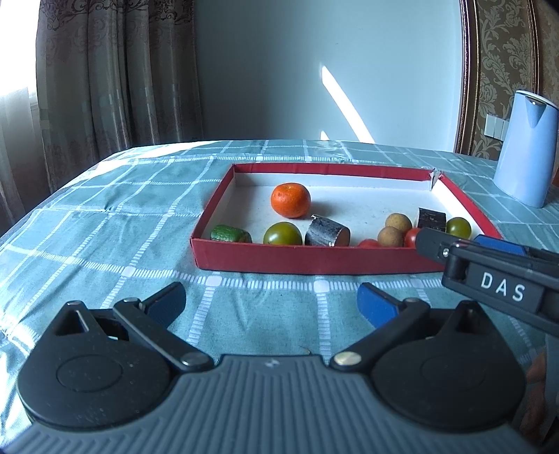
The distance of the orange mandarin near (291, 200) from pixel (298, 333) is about 5.9 inches.
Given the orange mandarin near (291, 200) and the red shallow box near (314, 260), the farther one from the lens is the orange mandarin.
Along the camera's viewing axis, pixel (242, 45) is 39.6 inches out.
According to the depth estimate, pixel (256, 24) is 36.9 inches from the camera.
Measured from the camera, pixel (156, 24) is 32.5 inches away.
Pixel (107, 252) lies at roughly 9.6 inches from the camera.
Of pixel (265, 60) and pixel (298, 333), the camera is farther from pixel (265, 60).
